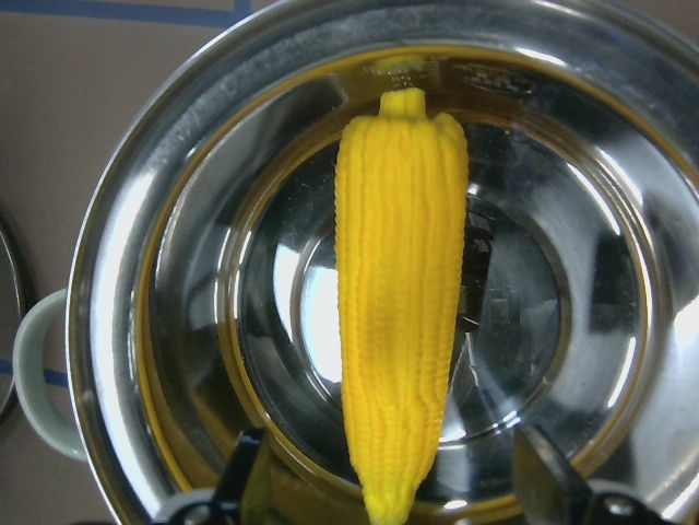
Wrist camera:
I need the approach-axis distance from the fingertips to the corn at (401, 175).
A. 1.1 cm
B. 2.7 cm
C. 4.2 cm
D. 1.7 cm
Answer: B
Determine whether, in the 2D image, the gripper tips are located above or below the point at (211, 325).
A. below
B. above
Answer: A
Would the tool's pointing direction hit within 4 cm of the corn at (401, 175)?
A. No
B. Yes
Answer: A
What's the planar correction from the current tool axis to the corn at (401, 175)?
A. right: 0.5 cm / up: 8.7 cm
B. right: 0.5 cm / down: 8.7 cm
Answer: A
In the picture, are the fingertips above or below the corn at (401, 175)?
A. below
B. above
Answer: A
